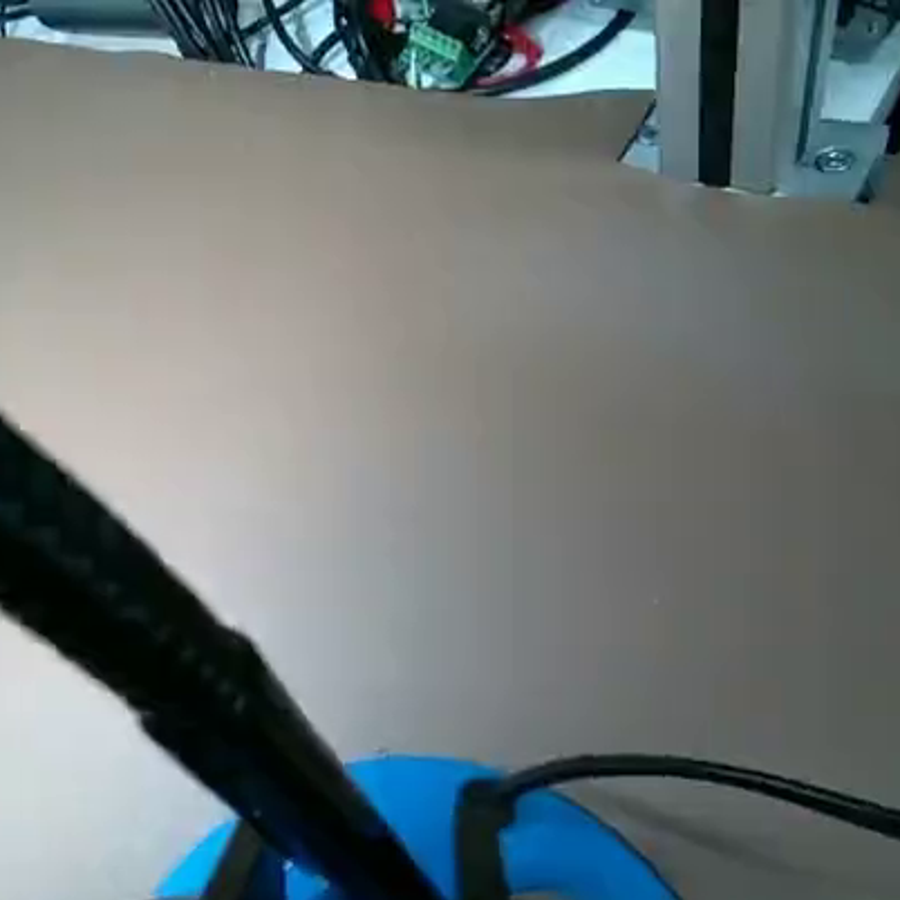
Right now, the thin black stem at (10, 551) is 11.6 cm from the gripper tips.
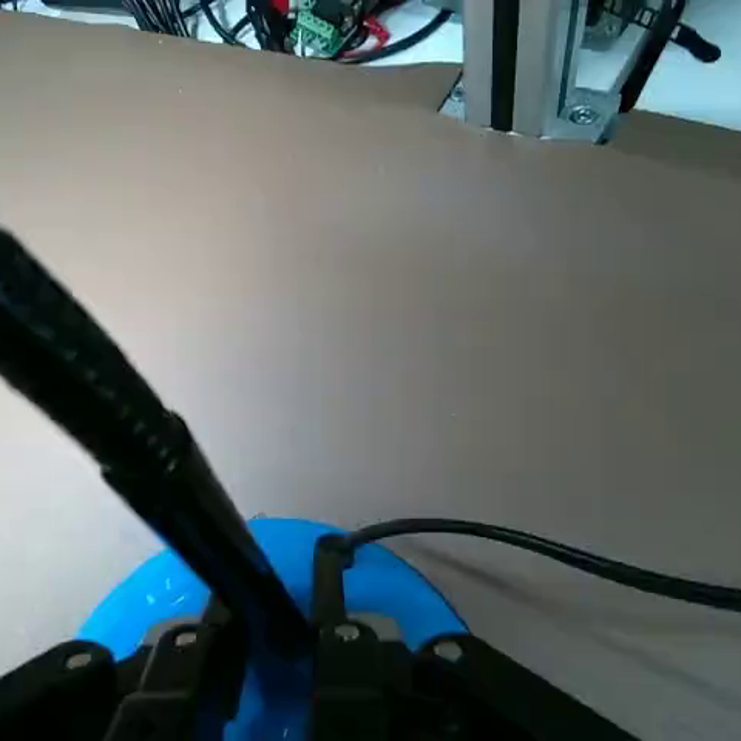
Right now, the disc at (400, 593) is 3.5 cm from the gripper tips.
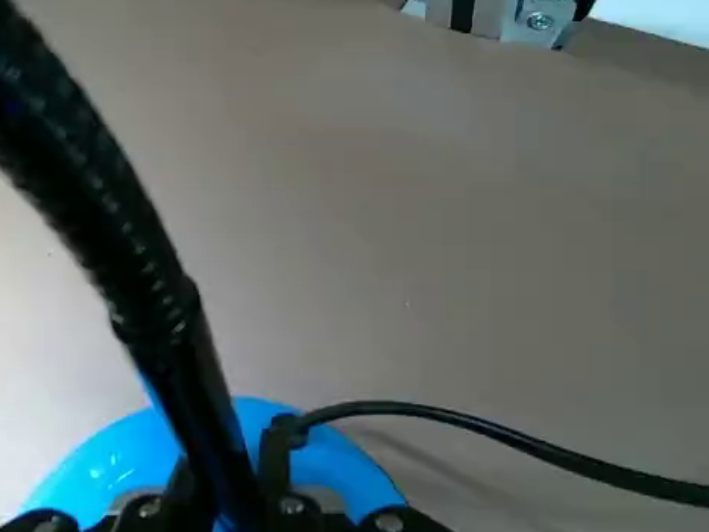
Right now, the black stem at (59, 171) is 11.8 cm from the gripper tips.
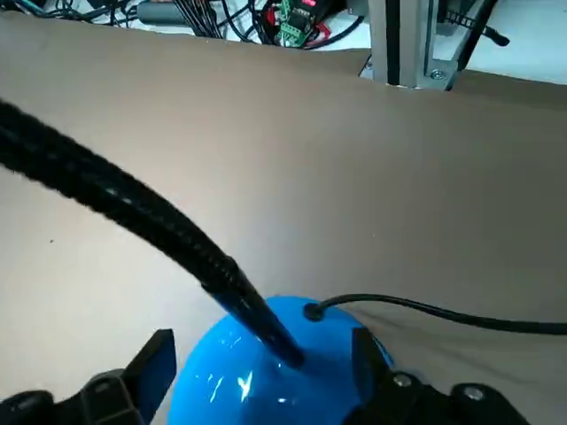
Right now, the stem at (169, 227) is 10.0 cm from the gripper tips.
